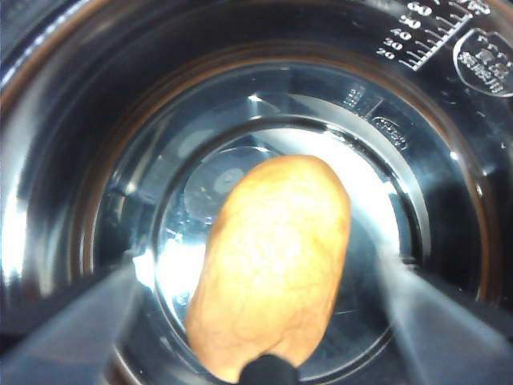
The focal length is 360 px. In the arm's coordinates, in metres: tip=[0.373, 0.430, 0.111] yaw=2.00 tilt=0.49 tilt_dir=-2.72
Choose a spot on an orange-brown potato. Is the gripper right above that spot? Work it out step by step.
Orange-brown potato: at (272, 272)
Spot straight below the gripper: (262, 261)
Offset right in the image ≈ 0.002 m
Offset up in the image ≈ -0.002 m
Image right, in the arm's axes = (cos(yaw), sin(yaw)) = (cos(2.00), sin(2.00)) = (-0.416, 0.909)
Image up, in the arm's axes = (-sin(yaw), cos(yaw)) = (-0.909, -0.416)
Move = offset right × image right + offset up × image up = 0.002 × (-0.416, 0.909) + (-0.002) × (-0.909, -0.416) = (0.001, 0.003) m
New position = tip + move = (0.373, 0.430) + (0.001, 0.003) = (0.374, 0.433) m
Distance to move = √(0.001² + 0.003²) = 0.003 m
Lined up (within 0.02 m)? 0.003 < 0.02, so yes
